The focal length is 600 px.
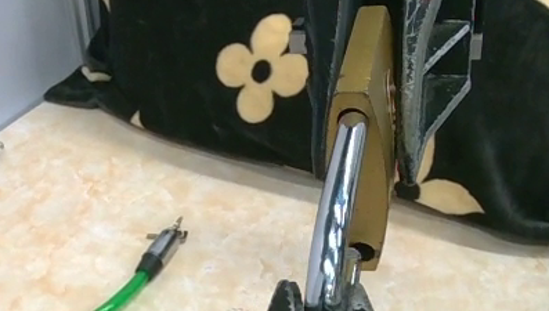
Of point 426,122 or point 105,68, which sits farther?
point 105,68

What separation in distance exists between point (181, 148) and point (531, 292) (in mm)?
447

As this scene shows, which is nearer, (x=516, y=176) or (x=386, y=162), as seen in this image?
(x=386, y=162)

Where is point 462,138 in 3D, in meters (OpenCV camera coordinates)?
(0.191, -0.017, 0.598)

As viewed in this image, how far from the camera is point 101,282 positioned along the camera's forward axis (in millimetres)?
563

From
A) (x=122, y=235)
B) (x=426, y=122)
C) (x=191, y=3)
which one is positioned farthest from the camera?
(x=191, y=3)

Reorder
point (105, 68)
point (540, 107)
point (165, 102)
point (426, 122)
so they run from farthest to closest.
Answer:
point (105, 68) → point (165, 102) → point (540, 107) → point (426, 122)

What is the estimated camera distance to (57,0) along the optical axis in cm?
90.5

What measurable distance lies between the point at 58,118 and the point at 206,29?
274mm

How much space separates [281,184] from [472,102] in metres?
0.24

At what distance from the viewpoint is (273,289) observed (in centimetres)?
56.5

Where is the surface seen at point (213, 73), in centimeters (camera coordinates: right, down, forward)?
(-6.5, -8.8, 68.2)

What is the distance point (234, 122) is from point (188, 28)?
0.11 m

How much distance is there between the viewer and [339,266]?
0.441 feet

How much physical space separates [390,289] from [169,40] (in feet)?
1.23

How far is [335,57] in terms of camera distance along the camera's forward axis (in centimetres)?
18.9

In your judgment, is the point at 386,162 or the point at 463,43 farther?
the point at 463,43

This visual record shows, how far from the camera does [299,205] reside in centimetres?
67.3

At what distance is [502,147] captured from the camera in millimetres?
591

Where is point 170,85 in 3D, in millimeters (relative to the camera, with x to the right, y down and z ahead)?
(-120, -81, 726)

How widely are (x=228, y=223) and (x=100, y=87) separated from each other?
32.7 cm

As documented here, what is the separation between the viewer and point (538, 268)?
1.936 feet

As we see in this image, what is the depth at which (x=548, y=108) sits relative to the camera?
0.57m
